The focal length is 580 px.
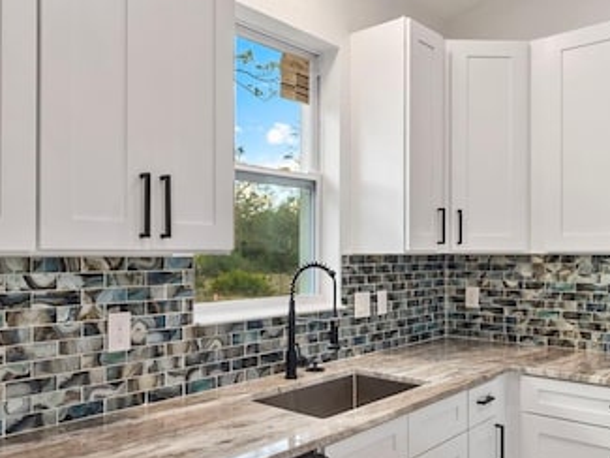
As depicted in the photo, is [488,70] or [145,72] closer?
[145,72]

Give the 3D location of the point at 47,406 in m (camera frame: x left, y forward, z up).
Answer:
(0.71, 1.54, -0.49)

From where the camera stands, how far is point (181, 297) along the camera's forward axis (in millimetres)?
1944

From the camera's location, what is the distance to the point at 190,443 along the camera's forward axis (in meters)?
1.43

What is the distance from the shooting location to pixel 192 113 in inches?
63.0

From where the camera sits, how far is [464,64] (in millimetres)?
2883

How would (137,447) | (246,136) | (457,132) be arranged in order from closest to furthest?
(137,447) < (246,136) < (457,132)

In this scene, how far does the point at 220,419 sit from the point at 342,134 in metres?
1.50

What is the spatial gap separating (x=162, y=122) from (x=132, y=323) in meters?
0.65

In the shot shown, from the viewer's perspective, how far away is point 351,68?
9.12ft

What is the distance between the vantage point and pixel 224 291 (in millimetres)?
2244

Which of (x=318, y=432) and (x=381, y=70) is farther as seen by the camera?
(x=381, y=70)

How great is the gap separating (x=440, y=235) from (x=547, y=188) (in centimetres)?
57

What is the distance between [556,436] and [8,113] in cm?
234

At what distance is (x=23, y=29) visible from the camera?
4.12 feet

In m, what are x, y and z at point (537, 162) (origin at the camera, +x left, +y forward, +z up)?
(-1.12, 2.86, 0.31)

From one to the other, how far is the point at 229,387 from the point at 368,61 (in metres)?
1.60

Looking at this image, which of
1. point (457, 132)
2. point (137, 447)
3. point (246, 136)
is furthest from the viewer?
point (457, 132)

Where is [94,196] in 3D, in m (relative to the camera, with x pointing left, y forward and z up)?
(0.50, 1.36, 0.07)

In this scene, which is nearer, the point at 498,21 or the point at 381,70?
the point at 381,70

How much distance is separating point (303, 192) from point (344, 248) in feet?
1.05

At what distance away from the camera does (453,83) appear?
2.87 meters

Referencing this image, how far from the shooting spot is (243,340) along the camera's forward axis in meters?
2.14
